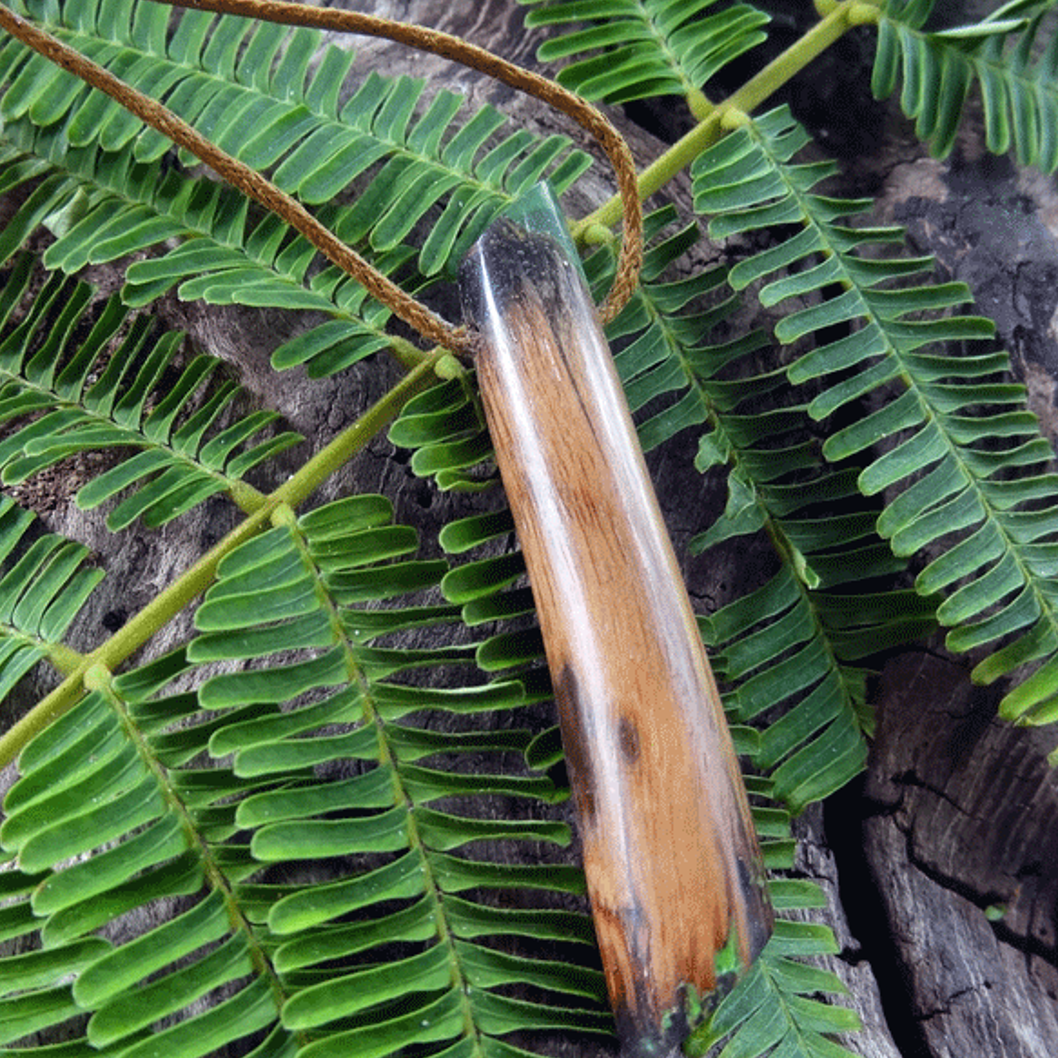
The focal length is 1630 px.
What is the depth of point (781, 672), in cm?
10.9
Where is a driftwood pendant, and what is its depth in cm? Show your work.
Location: (614, 643)
Edges: (512, 222), (694, 1013)
Span in the image = sqrt((694 - 512)**2 + (1013 - 222)**2) = 812 px
Actual span ~ 4.9 cm
Distance from the camera = focal length * actual span / span in the image = 1630 * 4.9 / 812 = 9.8 cm
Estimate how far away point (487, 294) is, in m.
0.11
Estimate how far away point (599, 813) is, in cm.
9.6
